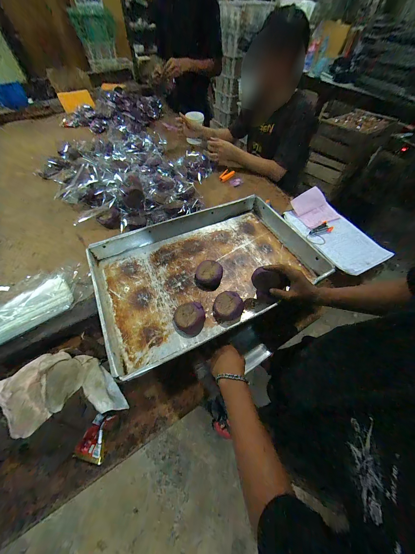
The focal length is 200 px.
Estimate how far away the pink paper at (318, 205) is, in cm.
79.3
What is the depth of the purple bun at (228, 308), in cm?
53.1
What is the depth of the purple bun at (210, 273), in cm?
59.4
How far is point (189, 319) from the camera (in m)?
0.495
